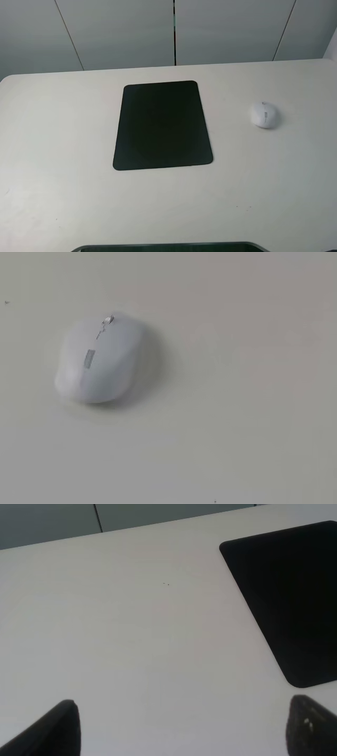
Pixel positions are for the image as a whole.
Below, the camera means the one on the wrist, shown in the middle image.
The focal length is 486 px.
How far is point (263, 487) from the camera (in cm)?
36.7
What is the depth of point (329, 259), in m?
0.528
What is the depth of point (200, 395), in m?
0.421
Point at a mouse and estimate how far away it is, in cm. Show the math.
Location: (97, 360)
Edges: (61, 346), (136, 369)
Size in the image = sqrt((136 - 61)^2 + (369 - 346)^2) = 78 px
Actual size ≈ 7.2 cm
Depth = focal length * actual size / size in the image = 486 * 7.2 / 78 = 44.9 cm
